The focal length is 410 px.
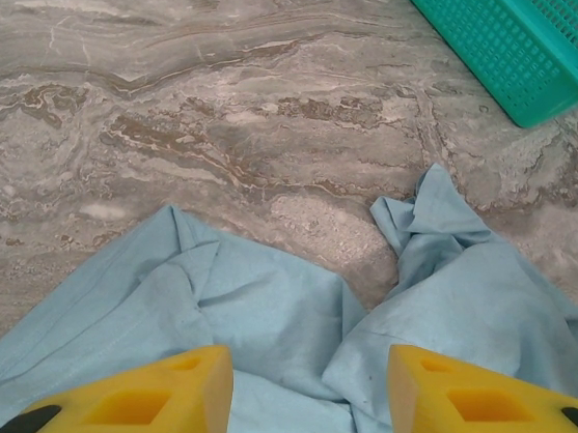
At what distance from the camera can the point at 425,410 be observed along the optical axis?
0.065 metres

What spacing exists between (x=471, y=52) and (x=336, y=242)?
1.051 ft

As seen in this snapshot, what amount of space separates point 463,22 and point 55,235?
1.602 ft

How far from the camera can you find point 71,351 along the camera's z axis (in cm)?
27.8

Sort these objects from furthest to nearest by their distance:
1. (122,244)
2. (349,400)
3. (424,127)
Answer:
(424,127)
(122,244)
(349,400)

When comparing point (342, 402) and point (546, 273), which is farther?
point (546, 273)

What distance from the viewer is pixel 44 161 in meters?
0.336

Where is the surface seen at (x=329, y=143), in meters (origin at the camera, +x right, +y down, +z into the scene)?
(0.041, -0.073, 0.407)

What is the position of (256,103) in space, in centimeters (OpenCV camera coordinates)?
(-3.2, -11.5, 41.2)

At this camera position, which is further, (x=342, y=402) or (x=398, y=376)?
(x=342, y=402)

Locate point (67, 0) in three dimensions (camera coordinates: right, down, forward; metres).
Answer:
(-0.226, -0.221, 0.419)

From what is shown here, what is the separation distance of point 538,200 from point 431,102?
0.162 meters

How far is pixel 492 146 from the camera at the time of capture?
17.99 inches

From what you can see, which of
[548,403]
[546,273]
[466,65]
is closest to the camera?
[548,403]

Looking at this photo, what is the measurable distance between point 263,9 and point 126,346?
395 millimetres

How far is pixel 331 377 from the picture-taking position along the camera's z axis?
0.262m

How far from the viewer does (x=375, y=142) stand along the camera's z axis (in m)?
0.421

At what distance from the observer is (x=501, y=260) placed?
0.340 metres

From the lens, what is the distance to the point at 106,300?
0.972 ft

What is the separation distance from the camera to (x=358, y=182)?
393mm

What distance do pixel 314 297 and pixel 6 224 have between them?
23.8 centimetres

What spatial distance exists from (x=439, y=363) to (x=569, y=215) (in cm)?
45.3

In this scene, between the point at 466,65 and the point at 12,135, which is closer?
the point at 12,135
